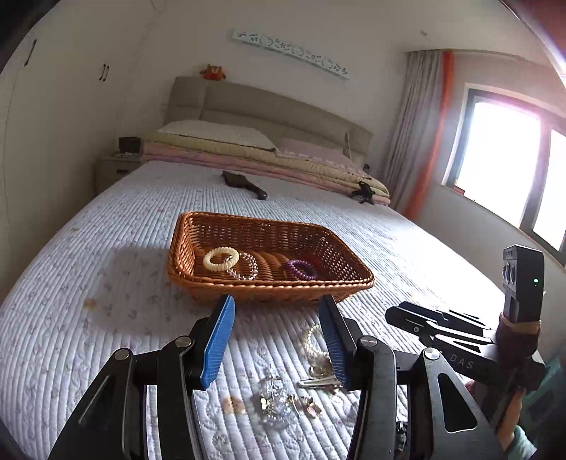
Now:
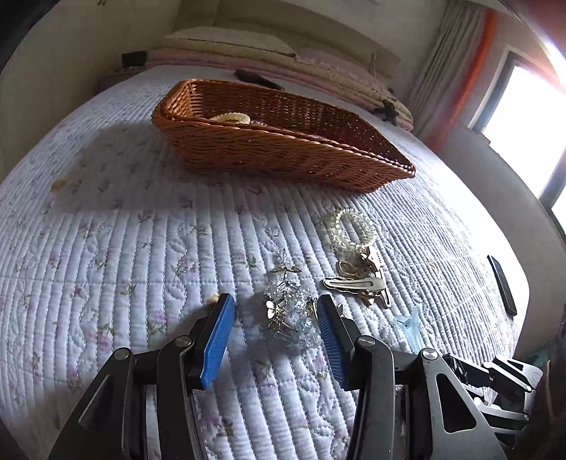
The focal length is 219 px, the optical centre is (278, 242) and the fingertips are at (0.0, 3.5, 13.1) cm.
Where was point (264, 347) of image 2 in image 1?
[261, 425]
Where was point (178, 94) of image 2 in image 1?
[182, 237]
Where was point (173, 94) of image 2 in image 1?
[178, 238]
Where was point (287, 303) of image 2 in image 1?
[274, 399]
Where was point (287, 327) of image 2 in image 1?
[275, 413]
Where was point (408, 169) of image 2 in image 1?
[367, 282]
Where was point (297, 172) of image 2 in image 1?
[277, 301]
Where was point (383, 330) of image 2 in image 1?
[347, 409]
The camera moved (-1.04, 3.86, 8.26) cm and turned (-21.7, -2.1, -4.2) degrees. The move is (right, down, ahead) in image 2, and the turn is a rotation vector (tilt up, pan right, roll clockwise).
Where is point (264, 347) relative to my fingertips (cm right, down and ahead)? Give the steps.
In image 1: (261, 425)
Lens distortion: too large to triangulate
Depth by eye ~ 11.3 cm
Right of the camera ~ -0.8 cm
Down from the camera ~ 5.9 cm
Offset = (right, down, depth) - fingertips = (-0.8, 5.9, 11.3) - (0.0, 3.5, 13.1) = (-0.8, 2.4, -1.8) cm
Between the fingers? no
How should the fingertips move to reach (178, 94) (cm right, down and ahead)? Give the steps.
In image 1: (182, 237)
Lens distortion: too large to triangulate
Depth by eye ~ 17.2 cm
Right of the camera ~ -10.3 cm
Down from the camera ~ -15.4 cm
Offset = (right, down, depth) - fingertips = (-10.3, -15.4, 17.2) - (0.0, 3.5, 13.1) = (-10.3, -18.9, 4.1) cm
Between the fingers? no
